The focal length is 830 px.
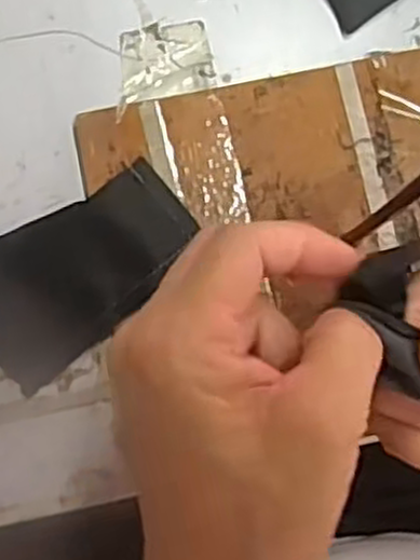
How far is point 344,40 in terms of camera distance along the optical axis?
421 mm

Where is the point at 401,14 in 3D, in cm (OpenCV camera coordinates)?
(10.2, -14.1, 42.4)

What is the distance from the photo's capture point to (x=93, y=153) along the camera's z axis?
0.403m

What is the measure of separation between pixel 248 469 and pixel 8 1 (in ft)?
0.992

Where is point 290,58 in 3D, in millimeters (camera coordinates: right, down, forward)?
(42, -115, 418)

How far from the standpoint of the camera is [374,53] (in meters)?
0.419

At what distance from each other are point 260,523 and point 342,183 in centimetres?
22.4

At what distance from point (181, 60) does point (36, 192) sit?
10.0cm

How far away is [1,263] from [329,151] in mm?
170

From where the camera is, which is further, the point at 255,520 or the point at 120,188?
the point at 120,188

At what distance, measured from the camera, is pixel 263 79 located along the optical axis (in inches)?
16.11

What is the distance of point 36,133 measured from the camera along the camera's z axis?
0.413m

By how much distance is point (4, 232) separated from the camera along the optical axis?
406 mm

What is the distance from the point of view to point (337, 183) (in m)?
0.405

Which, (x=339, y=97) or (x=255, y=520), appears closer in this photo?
(x=255, y=520)

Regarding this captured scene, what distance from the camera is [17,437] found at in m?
0.405

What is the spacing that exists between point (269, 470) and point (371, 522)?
25.6 cm

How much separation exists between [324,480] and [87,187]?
0.740ft

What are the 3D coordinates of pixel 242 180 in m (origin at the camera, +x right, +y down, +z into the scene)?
(0.016, -0.049, 0.403)

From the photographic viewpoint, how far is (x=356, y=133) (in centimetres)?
40.8
